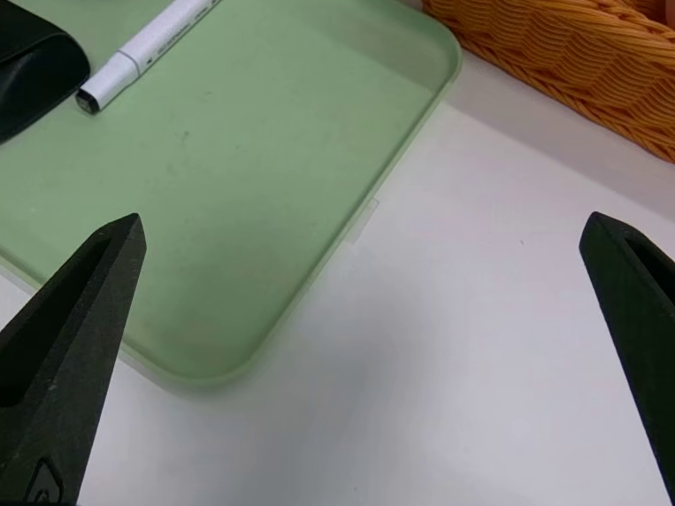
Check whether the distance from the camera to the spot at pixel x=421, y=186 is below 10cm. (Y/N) N
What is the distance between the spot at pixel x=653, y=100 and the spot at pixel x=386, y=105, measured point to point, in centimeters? 14.3cm
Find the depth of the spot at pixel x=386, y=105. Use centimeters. 34.2cm
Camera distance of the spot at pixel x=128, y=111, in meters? 0.319m
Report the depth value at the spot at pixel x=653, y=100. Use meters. 0.313m
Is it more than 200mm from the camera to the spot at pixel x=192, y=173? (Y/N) Y
